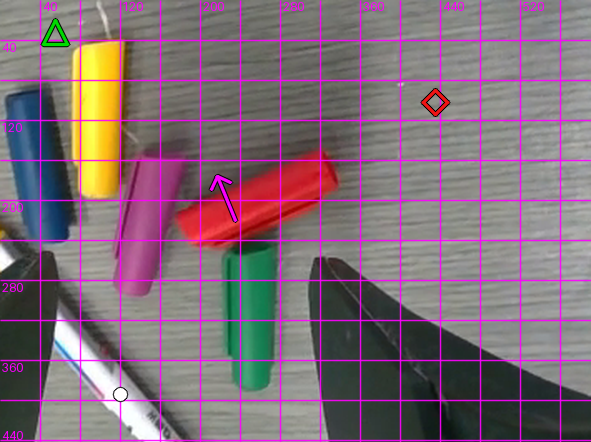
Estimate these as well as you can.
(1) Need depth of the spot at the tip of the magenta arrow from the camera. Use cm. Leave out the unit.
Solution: 19.2
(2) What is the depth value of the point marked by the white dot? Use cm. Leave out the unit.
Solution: 20.7
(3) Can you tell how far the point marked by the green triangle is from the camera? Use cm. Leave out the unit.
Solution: 18.2
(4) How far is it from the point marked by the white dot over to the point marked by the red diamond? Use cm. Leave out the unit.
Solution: 11.9
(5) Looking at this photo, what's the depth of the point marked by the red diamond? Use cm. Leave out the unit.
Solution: 18.0
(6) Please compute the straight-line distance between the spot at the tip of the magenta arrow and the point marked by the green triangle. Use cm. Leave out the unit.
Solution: 5.8
